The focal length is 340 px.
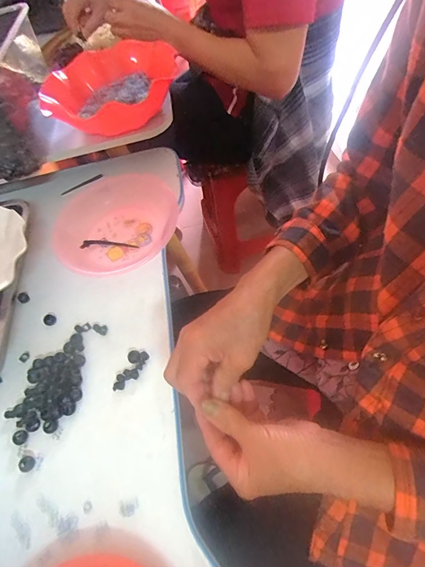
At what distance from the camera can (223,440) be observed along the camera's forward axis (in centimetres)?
32.4

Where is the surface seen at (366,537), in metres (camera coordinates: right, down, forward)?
(0.161, 0.267, 0.361)

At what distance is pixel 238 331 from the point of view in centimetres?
31.1

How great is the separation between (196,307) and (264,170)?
0.415 m

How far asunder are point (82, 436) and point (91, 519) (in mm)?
81

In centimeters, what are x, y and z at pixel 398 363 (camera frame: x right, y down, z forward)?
(16.4, 7.1, 30.3)

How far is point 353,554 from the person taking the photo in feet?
1.182

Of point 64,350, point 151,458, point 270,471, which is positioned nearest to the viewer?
point 270,471

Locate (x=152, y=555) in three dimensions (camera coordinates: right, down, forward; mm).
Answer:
(-56, 255, 323)

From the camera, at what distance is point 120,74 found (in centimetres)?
62.7

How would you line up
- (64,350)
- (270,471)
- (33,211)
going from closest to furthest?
(270,471) < (64,350) < (33,211)

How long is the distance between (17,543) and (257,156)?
760 mm

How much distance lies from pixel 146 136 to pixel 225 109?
28.4 centimetres

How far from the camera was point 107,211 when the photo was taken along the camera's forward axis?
0.560 meters

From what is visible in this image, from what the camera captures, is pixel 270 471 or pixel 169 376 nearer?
pixel 270 471

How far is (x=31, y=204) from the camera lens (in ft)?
1.862

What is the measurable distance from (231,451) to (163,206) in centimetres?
38.4

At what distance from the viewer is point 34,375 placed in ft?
1.395

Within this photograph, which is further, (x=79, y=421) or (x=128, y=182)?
(x=128, y=182)

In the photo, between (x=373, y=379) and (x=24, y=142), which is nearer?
(x=373, y=379)

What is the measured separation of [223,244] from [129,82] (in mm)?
573

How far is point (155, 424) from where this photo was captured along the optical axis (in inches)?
15.28

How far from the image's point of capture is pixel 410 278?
0.272 metres
